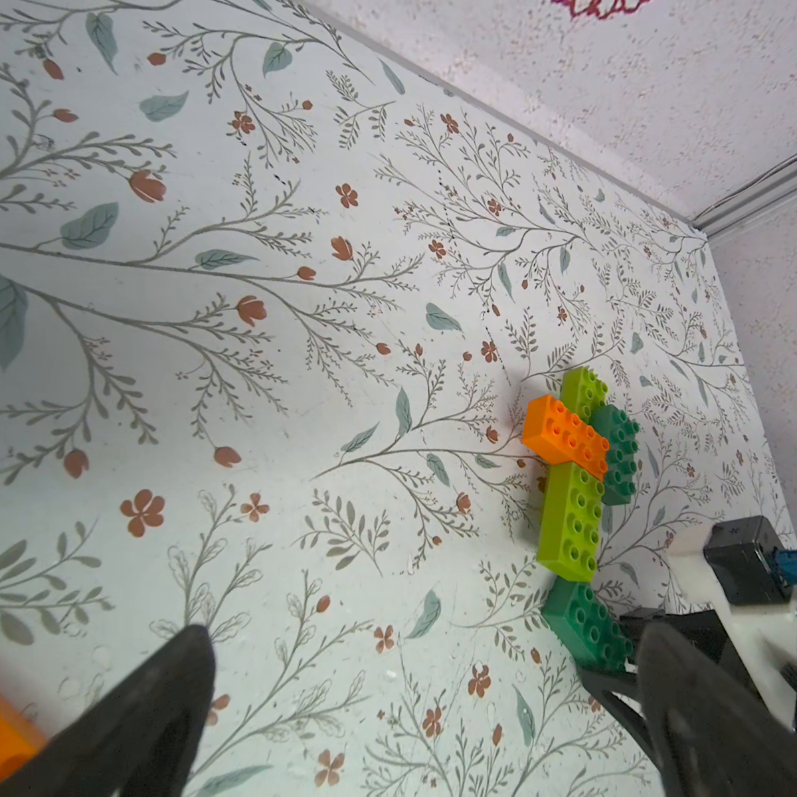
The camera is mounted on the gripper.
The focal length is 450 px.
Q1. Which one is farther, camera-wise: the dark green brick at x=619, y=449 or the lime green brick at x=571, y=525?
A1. dark green brick

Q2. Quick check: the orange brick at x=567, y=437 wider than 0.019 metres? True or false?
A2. true

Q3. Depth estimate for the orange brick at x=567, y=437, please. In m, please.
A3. 0.303

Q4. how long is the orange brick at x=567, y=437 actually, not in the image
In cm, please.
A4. 7.1

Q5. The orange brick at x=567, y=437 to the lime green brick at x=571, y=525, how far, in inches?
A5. 2.1

